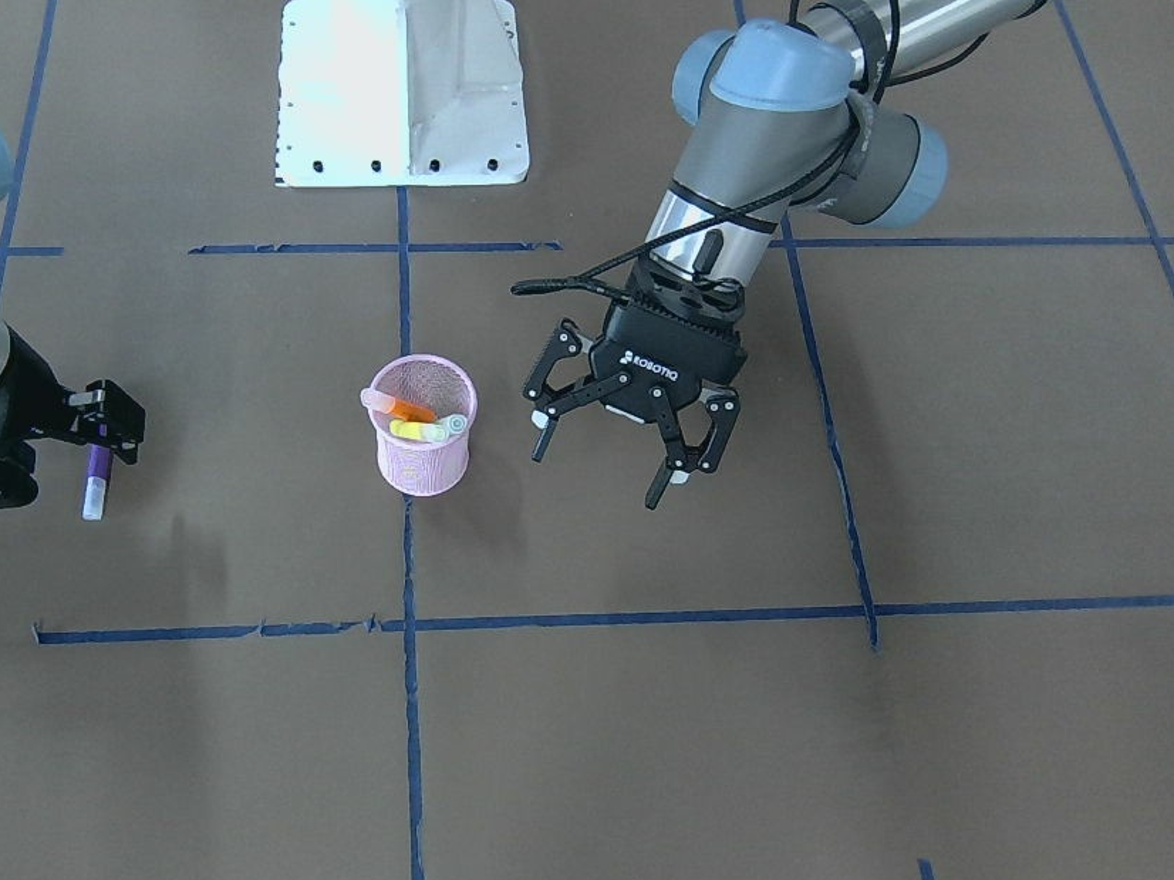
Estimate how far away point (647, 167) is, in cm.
106.2
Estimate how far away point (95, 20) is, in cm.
110.5
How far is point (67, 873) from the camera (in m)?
0.747
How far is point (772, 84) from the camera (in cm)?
57.4
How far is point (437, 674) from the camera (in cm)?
81.6
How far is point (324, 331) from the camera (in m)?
0.957
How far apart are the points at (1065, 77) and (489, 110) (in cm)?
67.2
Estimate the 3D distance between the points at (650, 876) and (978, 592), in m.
0.395
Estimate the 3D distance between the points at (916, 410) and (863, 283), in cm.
15.4
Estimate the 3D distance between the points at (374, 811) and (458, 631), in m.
0.161
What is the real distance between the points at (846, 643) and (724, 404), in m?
0.290
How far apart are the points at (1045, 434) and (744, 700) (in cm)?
41.1
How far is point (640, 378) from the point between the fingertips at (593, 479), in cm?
9.1
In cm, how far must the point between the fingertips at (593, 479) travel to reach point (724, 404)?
11.4
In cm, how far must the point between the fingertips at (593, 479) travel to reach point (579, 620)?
15.5
